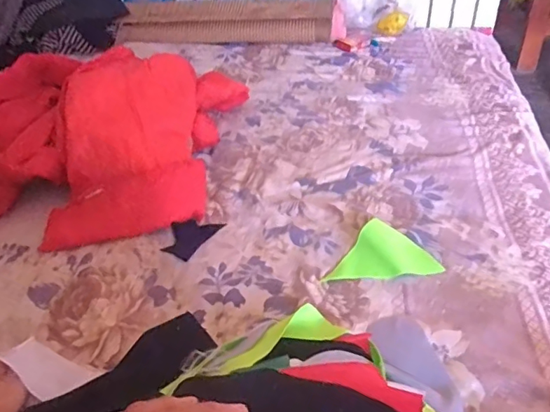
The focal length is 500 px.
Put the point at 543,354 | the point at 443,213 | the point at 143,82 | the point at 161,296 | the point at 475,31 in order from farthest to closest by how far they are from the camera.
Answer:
the point at 475,31 → the point at 143,82 → the point at 443,213 → the point at 161,296 → the point at 543,354

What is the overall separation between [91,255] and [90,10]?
2.744 ft

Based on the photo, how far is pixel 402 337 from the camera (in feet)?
2.30

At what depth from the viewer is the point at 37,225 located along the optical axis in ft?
2.85

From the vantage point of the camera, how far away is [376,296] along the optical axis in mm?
770

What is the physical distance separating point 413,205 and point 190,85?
0.53m

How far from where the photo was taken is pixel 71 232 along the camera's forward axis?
866 mm

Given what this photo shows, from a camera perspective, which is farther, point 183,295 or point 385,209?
point 385,209

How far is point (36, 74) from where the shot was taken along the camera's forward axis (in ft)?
3.36

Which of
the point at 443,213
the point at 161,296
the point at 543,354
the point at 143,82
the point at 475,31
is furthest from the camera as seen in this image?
the point at 475,31

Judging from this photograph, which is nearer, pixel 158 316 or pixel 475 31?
pixel 158 316

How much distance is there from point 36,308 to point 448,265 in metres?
0.64

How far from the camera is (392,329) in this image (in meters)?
0.71

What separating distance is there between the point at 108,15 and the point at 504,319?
123.4 cm

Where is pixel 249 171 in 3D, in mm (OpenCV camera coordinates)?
(-50, -69, 1002)

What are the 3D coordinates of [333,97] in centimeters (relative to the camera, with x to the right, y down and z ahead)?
(14.3, -26.8, 122.3)

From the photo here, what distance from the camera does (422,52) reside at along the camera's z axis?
4.517ft

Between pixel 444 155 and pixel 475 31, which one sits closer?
pixel 444 155

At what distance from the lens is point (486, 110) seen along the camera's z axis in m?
1.16

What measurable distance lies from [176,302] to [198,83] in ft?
1.75

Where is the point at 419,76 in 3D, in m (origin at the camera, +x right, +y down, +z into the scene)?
(0.374, -0.334, 1.279)

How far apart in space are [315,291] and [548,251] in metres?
0.40

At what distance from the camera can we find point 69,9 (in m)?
1.34
